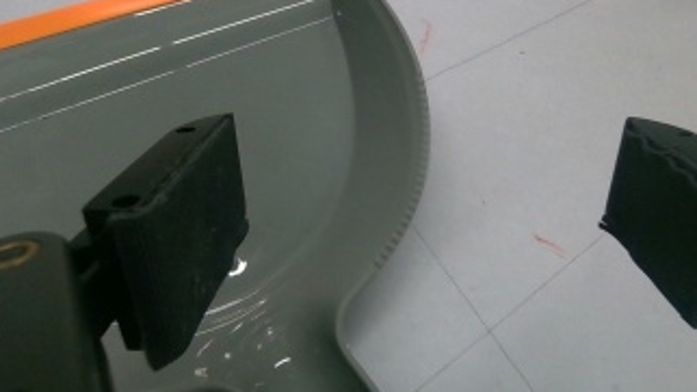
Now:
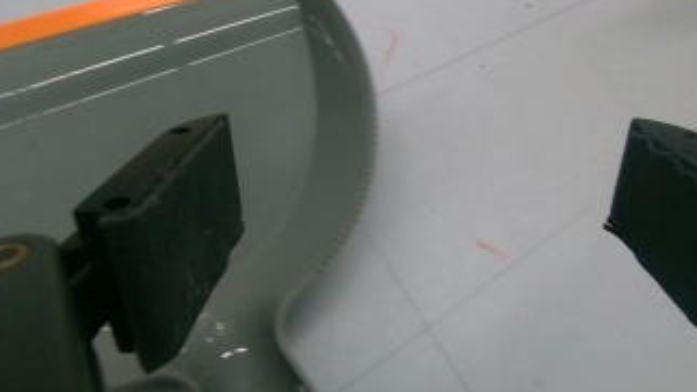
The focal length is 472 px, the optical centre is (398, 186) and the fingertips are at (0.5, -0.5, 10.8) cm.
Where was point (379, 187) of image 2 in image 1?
[430, 180]
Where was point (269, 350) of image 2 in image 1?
[329, 356]
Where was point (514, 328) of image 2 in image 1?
[580, 327]
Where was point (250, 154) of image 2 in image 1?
[285, 150]
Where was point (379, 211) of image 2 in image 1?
[429, 205]
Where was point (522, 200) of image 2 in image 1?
[577, 190]
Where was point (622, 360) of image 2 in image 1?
out of view
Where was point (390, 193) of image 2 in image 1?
[439, 187]
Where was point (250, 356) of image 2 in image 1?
[306, 363]
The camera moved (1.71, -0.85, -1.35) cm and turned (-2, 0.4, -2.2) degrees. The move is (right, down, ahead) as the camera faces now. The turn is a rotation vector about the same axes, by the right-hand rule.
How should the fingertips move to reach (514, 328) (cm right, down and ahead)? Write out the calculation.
Match in image 1: (580, 327)
Lens distortion: small
Without the rotation = (580, 327) rotated by (2, -0.4, 2.2) degrees = (569, 316)
Parallax in x = 569 − 514 = 55 px
Pixels from centre = 569 − 398 = 171 px
Depth = (focal length × move right − pixels from centre × move ahead) ÷ parallax = (472 × 1.71 − 171 × (-1.35)) ÷ 55 = (807.12 − (-230.85)) ÷ 55 = 1037.97 ÷ 55 = 18.9 cm
Right of the camera = (x − centre x) × depth ÷ focal length = (514 − 398) × 18.9 ÷ 472 = 4.6 cm
Down from the camera = (y − centre y) × depth ÷ focal length = (328 − 186) × 18.9 ÷ 472 = 5.7 cm
From the fingertips = (right, down, depth) − fingertips = (4.6, 5.7, 18.9) − (0.5, -0.5, 10.8) = (4.1, 6.2, 8.1) cm
Between the fingers? no
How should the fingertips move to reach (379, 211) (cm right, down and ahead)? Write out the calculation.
Match in image 1: (429, 205)
Lens distortion: small
Without the rotation = (429, 205) rotated by (2, -0.4, 2.2) degrees = (425, 190)
Parallax in x = 425 − 379 = 46 px
Pixels from centre = 425 − 398 = 27 px
Depth = (focal length × move right − pixels from centre × move ahead) ÷ parallax = (472 × 1.71 − 27 × (-1.35)) ÷ 46 = (807.12 − (-36.45)) ÷ 46 = 843.57 ÷ 46 = 18.3 cm
Right of the camera = (x − centre x) × depth ÷ focal length = (379 − 398) × 18.3 ÷ 472 = -0.7 cm
Down from the camera = (y − centre y) × depth ÷ focal length = (211 − 186) × 18.3 ÷ 472 = 1.0 cm
From the fingertips = (right, down, depth) − fingertips = (-0.7, 1.0, 18.3) − (0.5, -0.5, 10.8) = (-1.2, 1.5, 7.5) cm
Between the fingers? no
